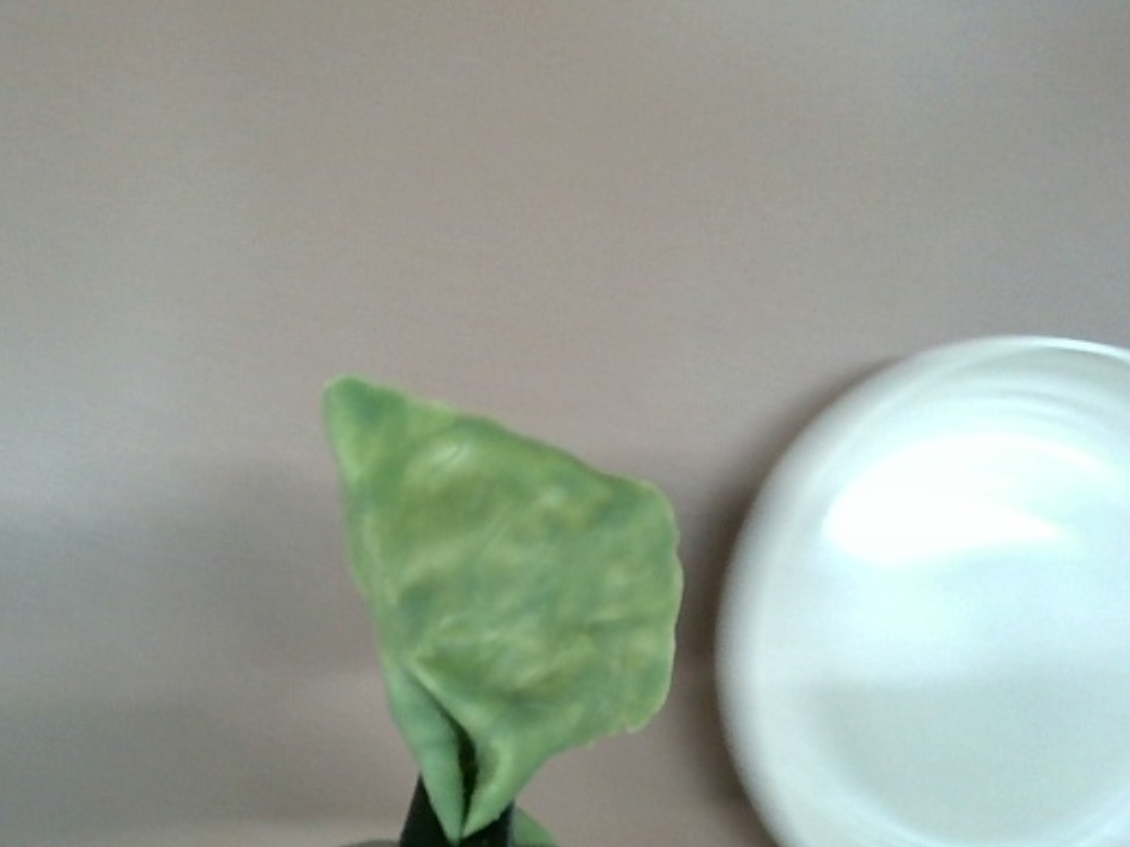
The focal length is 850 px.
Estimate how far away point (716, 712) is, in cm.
28.1
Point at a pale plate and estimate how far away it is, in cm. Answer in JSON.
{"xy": [988, 648], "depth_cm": 28.0}
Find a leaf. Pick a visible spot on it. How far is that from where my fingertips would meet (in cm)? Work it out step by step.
Where the fingertips would meet: pixel (466, 835), depth ≈ 16.4 cm
Leaf: pixel (503, 602), depth ≈ 12.8 cm
Forward = object depth - fingertip depth = 12.8 - 16.4 = -3.6 cm
Right of the fingertips ≈ 0.8 cm
Down from the fingertips ≈ -4.9 cm
Distance = sqrt(forward^2 + right^2 + down^2) = sqrt((-3.6)^2 + 0.8^2 + (-4.9)^2) = 6.1 cm
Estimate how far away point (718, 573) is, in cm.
28.1
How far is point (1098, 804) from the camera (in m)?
0.28
